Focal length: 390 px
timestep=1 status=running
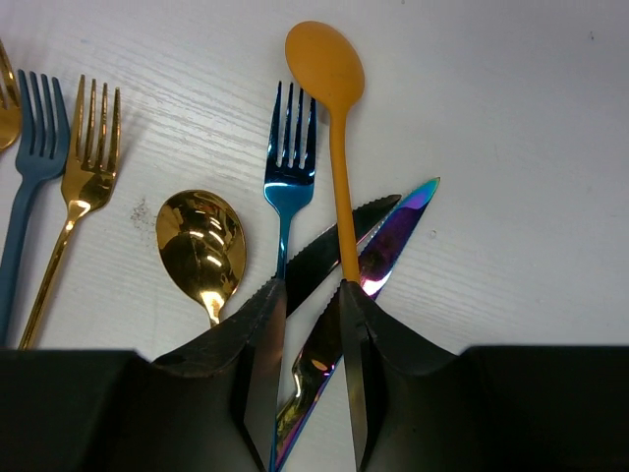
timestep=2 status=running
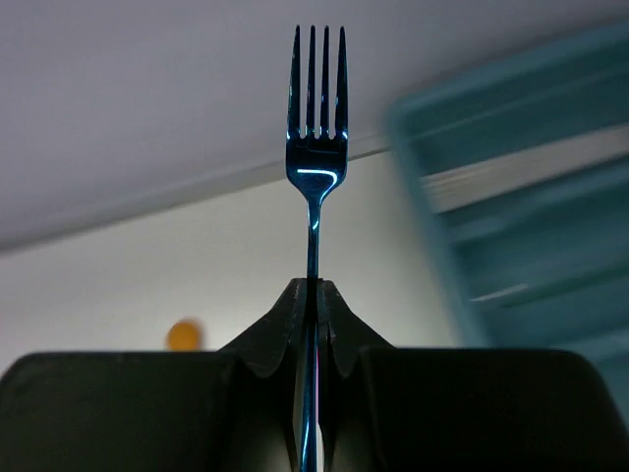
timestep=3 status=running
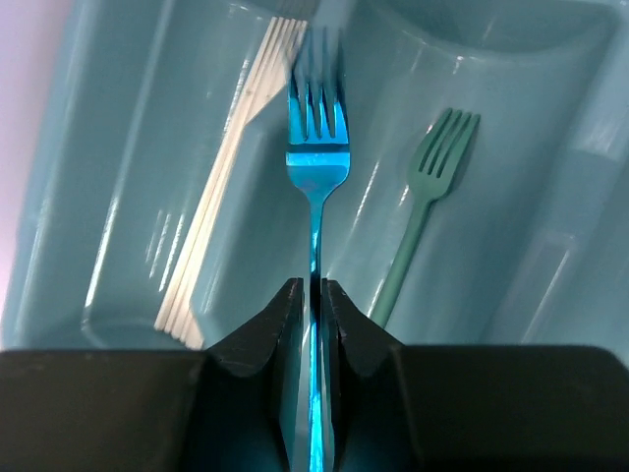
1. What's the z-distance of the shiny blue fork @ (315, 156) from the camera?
14.6 centimeters.
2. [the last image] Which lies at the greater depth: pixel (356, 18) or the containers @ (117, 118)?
The containers @ (117, 118).
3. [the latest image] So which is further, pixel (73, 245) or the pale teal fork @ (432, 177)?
Pixel (73, 245).
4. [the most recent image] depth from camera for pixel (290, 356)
10.3 centimeters.
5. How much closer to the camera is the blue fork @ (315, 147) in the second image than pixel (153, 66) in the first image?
3.6 centimeters.
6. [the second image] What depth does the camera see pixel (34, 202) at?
50.5 centimeters.
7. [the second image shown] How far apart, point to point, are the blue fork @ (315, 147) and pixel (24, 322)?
52.1 centimeters.
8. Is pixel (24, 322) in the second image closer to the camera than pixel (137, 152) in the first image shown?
No.
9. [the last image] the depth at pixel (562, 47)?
15.2 centimeters.
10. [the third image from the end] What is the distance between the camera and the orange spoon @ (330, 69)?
17.9 centimeters.
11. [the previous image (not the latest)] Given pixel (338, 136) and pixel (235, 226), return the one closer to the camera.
Pixel (338, 136).
